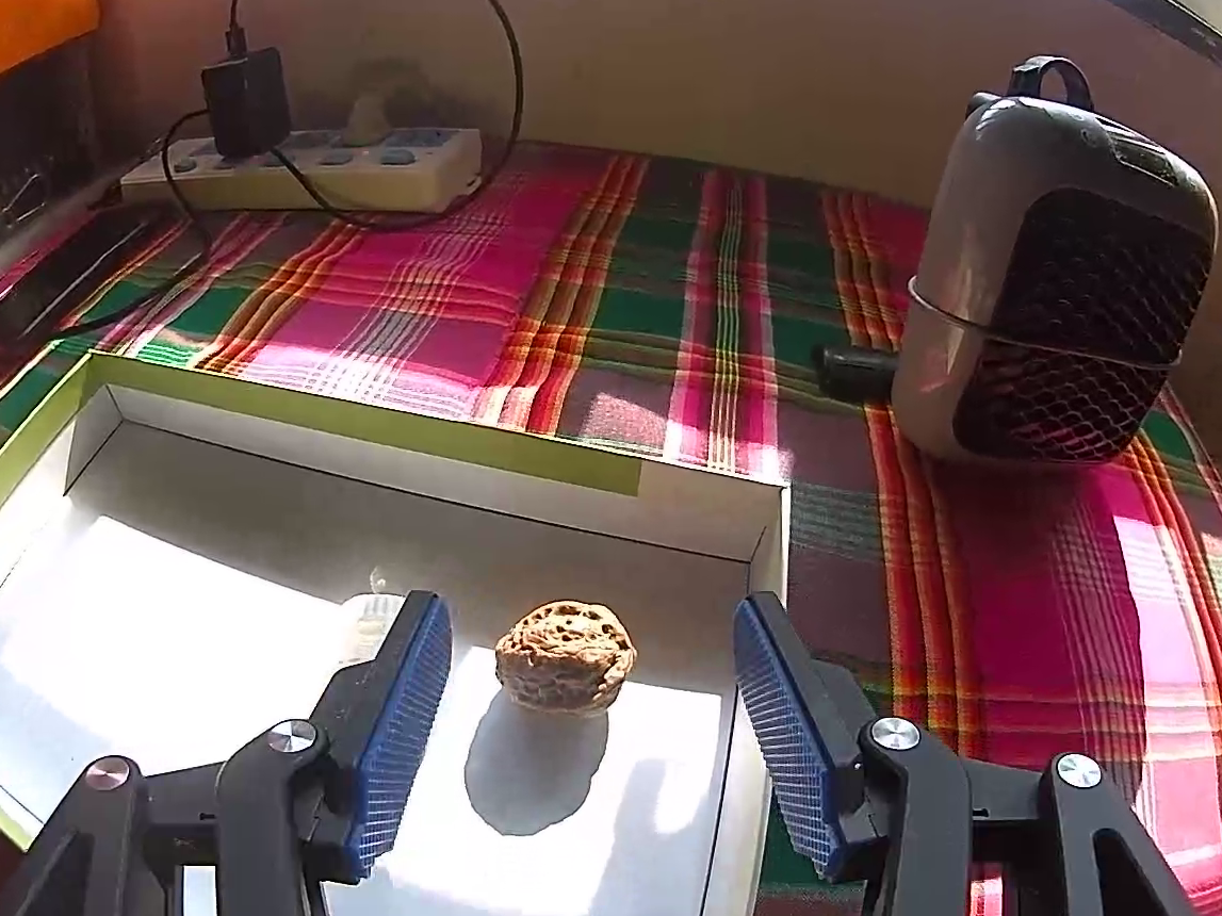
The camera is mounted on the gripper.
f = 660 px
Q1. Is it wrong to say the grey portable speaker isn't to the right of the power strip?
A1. yes

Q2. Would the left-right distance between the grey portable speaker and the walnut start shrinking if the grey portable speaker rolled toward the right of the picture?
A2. no

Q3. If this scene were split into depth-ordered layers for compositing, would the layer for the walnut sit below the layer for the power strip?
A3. no

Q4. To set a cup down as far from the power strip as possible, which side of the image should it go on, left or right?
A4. right

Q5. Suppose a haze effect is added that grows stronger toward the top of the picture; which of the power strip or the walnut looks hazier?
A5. the power strip

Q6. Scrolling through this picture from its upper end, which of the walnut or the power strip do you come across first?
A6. the power strip

